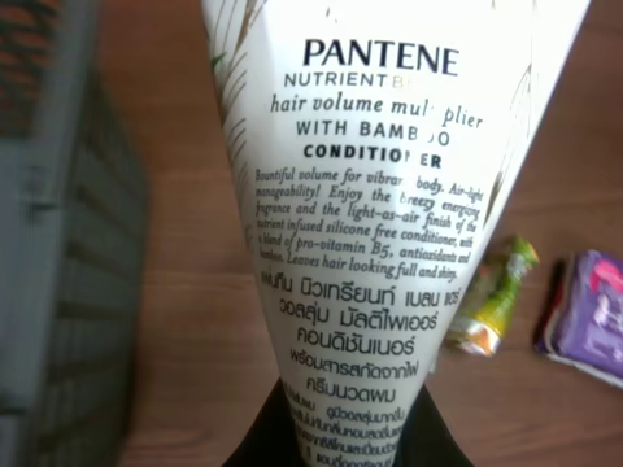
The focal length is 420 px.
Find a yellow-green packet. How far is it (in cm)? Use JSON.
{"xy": [486, 310], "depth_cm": 44.0}
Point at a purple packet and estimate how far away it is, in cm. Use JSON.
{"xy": [610, 328], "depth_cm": 45.0}
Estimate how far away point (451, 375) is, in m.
0.476
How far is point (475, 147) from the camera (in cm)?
7.2
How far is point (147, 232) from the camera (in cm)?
46.4
